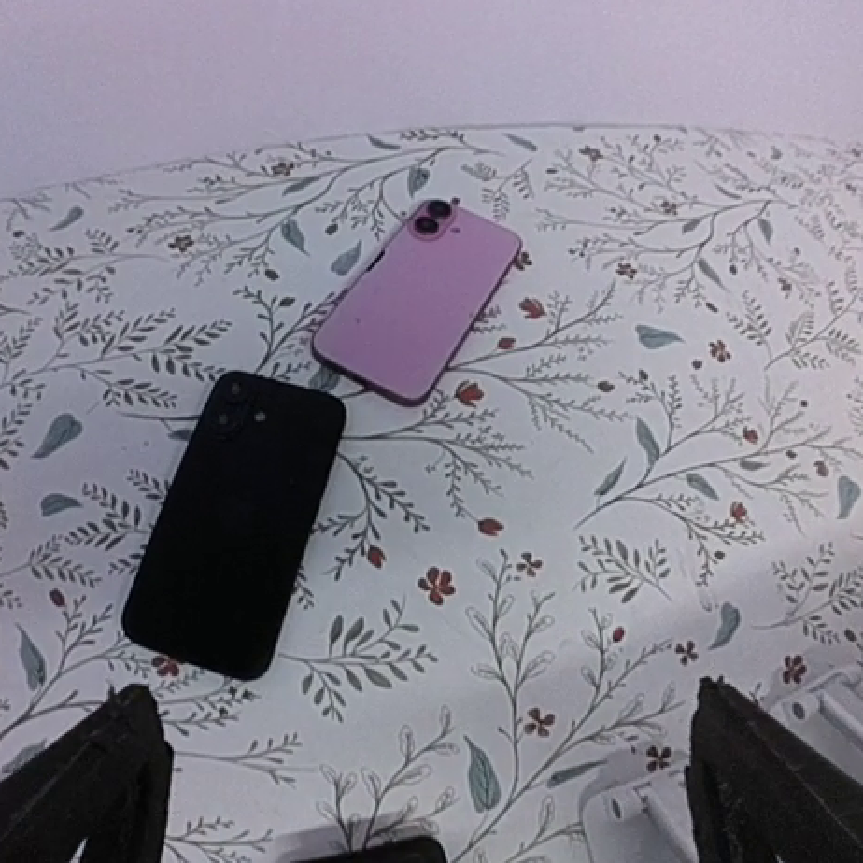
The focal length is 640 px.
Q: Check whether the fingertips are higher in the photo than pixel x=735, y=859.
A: yes
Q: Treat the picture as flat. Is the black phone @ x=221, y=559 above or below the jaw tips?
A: above
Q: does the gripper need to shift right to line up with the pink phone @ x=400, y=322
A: no
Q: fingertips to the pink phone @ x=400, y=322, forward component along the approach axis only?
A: 27.2 centimeters
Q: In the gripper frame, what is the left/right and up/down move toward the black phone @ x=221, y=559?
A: left 9.3 centimeters, down 9.3 centimeters
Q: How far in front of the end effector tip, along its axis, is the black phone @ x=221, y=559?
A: 15.4 centimeters
